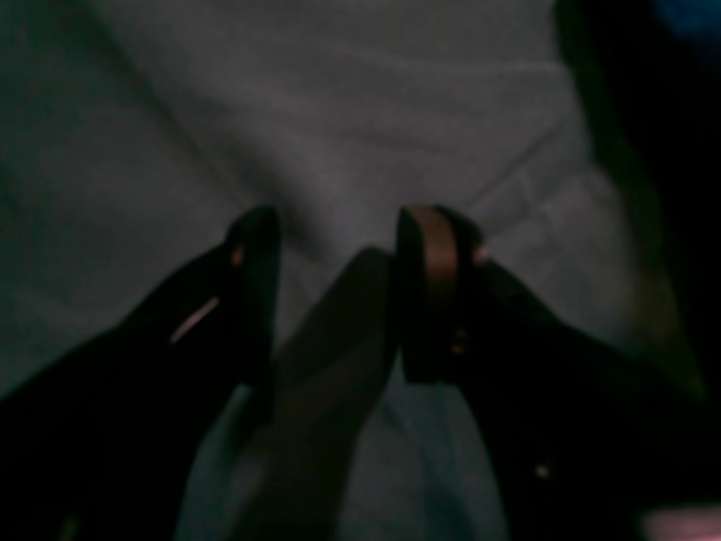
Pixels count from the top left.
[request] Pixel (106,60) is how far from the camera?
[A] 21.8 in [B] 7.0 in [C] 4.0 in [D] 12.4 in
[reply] C
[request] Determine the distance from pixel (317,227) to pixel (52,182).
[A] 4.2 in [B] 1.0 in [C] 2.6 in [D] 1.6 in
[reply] C
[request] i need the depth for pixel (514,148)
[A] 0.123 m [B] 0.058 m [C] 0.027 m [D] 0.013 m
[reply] A
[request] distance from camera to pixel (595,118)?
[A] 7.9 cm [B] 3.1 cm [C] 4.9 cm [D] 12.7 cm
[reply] D
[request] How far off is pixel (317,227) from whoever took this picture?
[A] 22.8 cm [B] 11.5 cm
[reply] B
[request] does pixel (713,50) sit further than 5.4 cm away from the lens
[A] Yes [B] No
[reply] A
